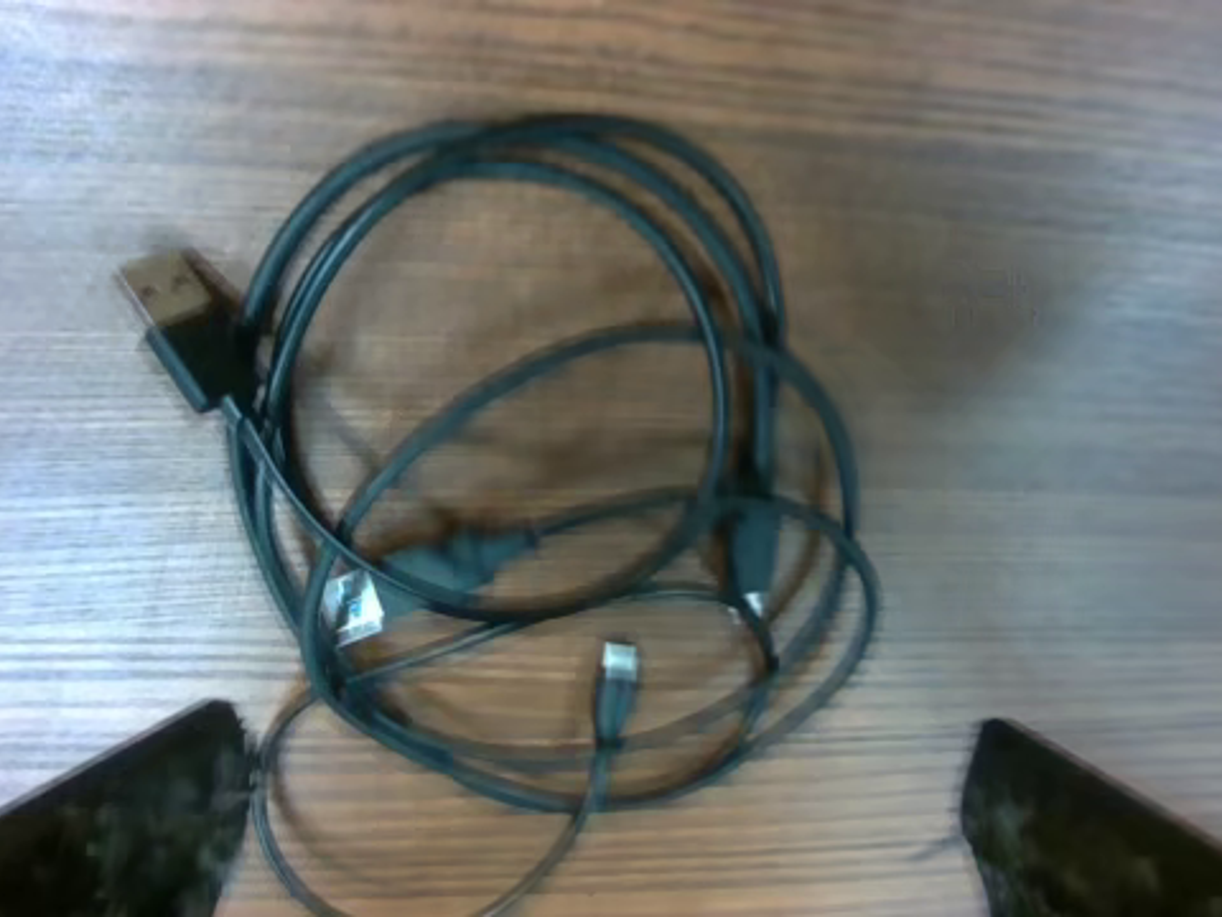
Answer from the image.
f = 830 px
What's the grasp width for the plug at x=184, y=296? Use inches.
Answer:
I'd say 0.6 inches.
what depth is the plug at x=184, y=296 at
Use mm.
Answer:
Around 154 millimetres.
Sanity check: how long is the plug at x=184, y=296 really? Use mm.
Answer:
It measures roughly 30 millimetres.
